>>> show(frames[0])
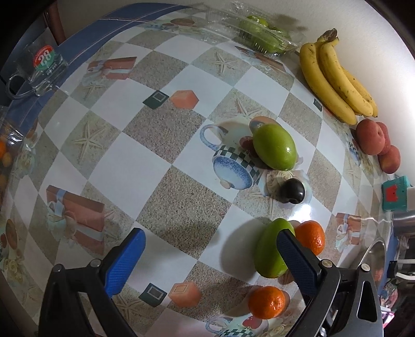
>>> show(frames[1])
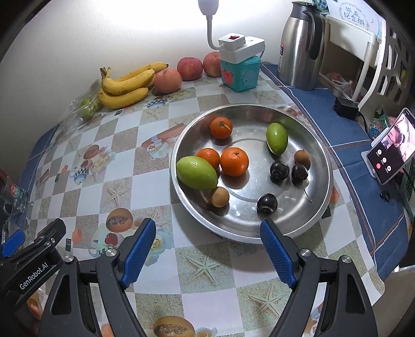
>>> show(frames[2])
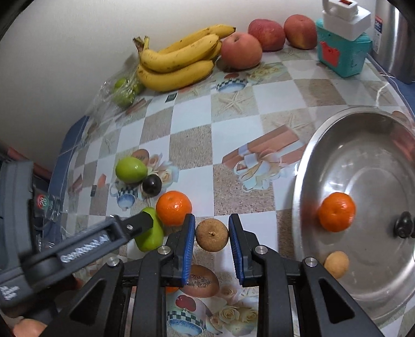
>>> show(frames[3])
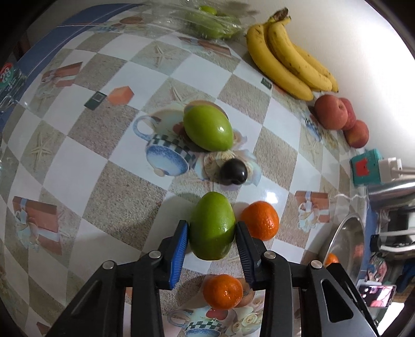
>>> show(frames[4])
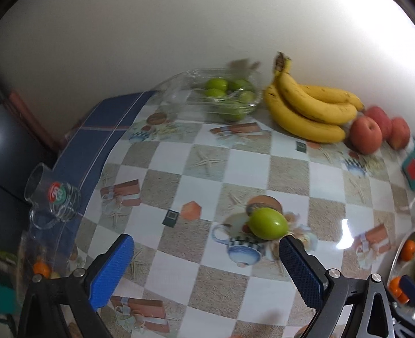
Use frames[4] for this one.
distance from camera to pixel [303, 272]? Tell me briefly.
Somewhere near 7.0 cm.
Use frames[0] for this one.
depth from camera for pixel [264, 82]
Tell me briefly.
Around 18.0 cm.
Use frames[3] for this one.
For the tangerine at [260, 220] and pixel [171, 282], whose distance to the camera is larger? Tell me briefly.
The tangerine at [260, 220] lies farther out.
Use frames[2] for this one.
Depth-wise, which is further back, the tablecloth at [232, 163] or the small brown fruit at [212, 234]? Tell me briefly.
The tablecloth, it's more distant.
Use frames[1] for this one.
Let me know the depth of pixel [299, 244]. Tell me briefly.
Around 16.7 cm.
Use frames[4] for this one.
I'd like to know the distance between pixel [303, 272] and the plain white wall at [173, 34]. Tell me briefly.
Estimated: 46.2 cm.
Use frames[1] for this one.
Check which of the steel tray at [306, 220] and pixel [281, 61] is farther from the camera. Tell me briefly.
Pixel [281, 61] is more distant.
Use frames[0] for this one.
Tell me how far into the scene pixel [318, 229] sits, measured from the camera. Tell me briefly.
Close to 12.5 cm.
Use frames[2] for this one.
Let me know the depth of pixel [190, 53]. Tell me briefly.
I'd say 23.9 cm.
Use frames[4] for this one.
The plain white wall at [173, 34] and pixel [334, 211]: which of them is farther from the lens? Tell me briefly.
The plain white wall at [173, 34] sits farther back.
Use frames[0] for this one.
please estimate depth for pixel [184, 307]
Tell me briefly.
11.9 cm or so.
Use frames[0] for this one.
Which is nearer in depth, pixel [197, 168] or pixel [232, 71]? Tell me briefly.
Closer: pixel [197, 168]
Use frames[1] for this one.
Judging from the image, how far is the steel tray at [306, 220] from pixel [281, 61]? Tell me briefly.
Around 42.6 cm, point to point.
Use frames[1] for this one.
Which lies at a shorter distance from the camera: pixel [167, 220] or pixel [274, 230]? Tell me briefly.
Pixel [274, 230] is nearer.
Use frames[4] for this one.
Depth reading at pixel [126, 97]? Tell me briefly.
Maybe 47.8 cm.
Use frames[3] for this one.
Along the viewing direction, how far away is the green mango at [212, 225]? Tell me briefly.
The green mango at [212, 225] sits about 10.9 cm away.
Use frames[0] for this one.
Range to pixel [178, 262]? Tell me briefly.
Around 12.8 cm.
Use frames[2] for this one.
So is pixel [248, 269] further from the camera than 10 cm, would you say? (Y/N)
N.
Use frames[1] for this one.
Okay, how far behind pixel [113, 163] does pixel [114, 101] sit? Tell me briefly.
About 7.6 cm.
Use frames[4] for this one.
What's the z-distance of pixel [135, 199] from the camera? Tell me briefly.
Its depth is about 27.1 cm.
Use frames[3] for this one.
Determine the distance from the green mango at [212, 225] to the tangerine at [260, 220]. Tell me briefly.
Roughly 4.8 cm in a straight line.
